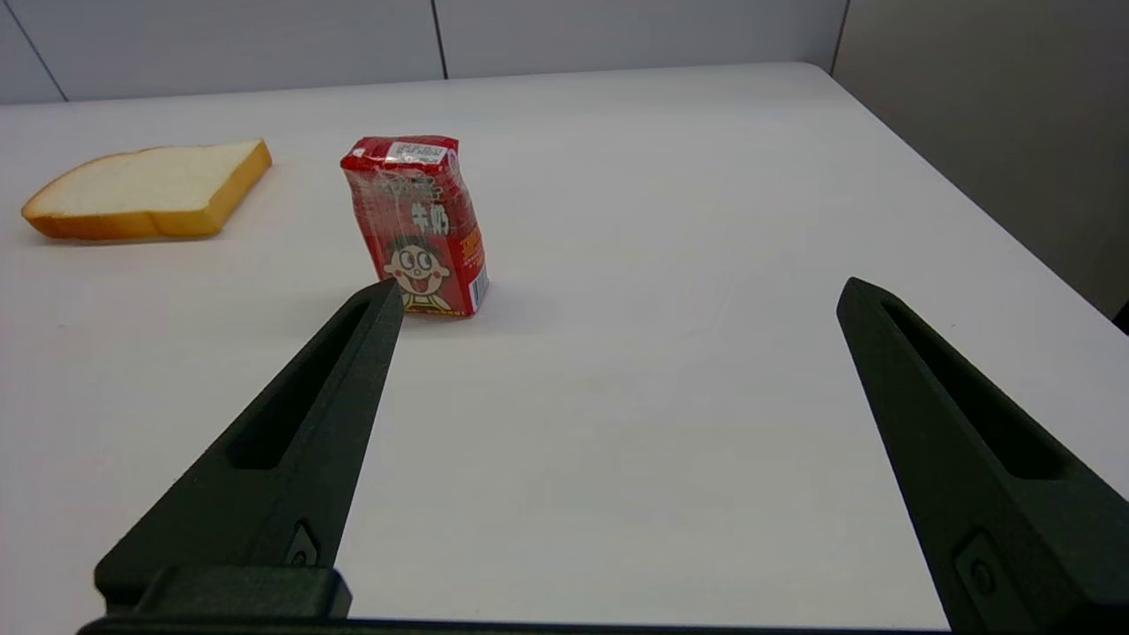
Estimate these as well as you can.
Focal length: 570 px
1. Grasp planning: width of the milk at (415, 224) (inches)? Digits only.
2.0
2. Estimate how far from the lens the bread at (150, 189) is. Give it in inches. Digits only.
15.1
3. The milk at (415, 224) is how far from the camera (inches)? Digits only.
10.1
4. Check the length of the milk at (415, 224). Give it in inches. Digits only.
3.4
